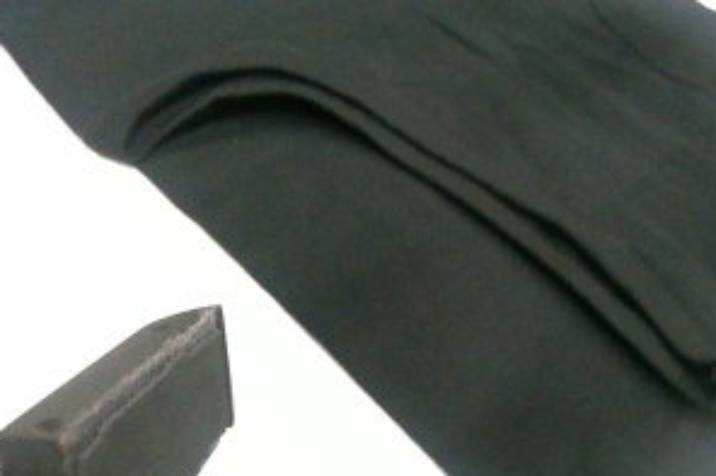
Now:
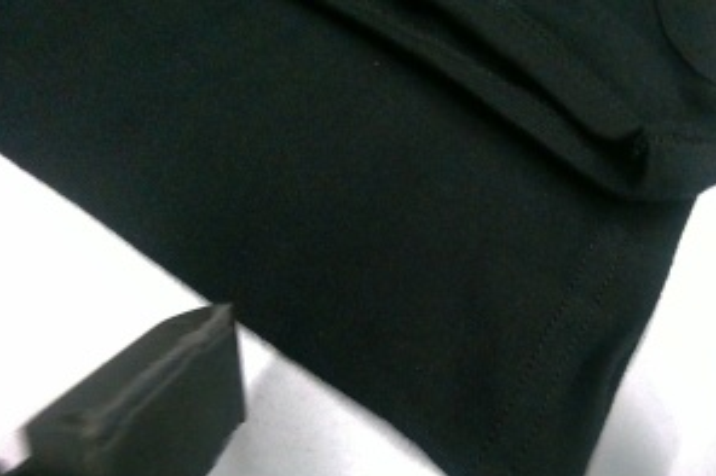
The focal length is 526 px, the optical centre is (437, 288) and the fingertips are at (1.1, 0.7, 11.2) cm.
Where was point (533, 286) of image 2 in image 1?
[629, 460]
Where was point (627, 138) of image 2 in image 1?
[707, 364]
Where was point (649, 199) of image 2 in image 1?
out of view
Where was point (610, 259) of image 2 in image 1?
[686, 450]
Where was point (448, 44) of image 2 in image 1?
[577, 265]
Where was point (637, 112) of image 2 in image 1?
[710, 339]
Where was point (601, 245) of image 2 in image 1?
[679, 437]
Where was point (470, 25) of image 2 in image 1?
[596, 257]
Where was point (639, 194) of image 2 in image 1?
[713, 407]
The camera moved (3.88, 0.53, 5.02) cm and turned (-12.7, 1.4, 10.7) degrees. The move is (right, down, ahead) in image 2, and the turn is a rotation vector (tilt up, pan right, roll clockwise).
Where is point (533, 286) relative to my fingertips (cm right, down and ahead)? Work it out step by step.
In image 1: (629, 460)
Lens distortion: small
Without the rotation = (629, 460) rotated by (12.7, -1.4, -10.7) degrees = (624, 302)
Parallax in x = 624 - 533 = 91 px
Pixels from centre = 624 - 437 = 187 px
Depth = (focal length * move right - pixels from centre * move ahead) / parallax = (526 * 3.88 - 187 * 5.02) / 91 = (2040.88 - 938.74) / 91 = 1102.14 / 91 = 12.1 cm
Right of the camera = (x - centre x) * depth / focal length = (533 - 437) * 12.1 / 526 = 2.2 cm
Down from the camera = (y - centre y) * depth / focal length = (286 - 288) * 12.1 / 526 = 0.0 cm
Offset = (right, down, depth) - fingertips = (2.2, 0.0, 12.1) - (1.1, 0.7, 11.2) = (1.1, -0.7, 0.9) cm
If I closed now, would that point be between the fingertips? maybe
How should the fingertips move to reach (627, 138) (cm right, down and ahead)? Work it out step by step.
In image 1: (707, 364)
Lens distortion: small
Without the rotation = (707, 364) rotated by (12.7, -1.4, -10.7) degrees = (690, 197)
Parallax in x = 690 - 627 = 63 px
Pixels from centre = 690 - 437 = 253 px
Depth = (focal length * move right - pixels from centre * move ahead) / parallax = (526 * 3.88 - 253 * 5.02) / 63 = (2040.88 - 1270.06) / 63 = 770.82 / 63 = 12.2 cm
Right of the camera = (x - centre x) * depth / focal length = (627 - 437) * 12.2 / 526 = 4.4 cm
Down from the camera = (y - centre y) * depth / focal length = (138 - 288) * 12.2 / 526 = -3.5 cm
Offset = (right, down, depth) - fingertips = (4.4, -3.5, 12.2) - (1.1, 0.7, 11.2) = (3.3, -4.2, 1.0) cm
If I closed now, would that point be between the fingertips? no
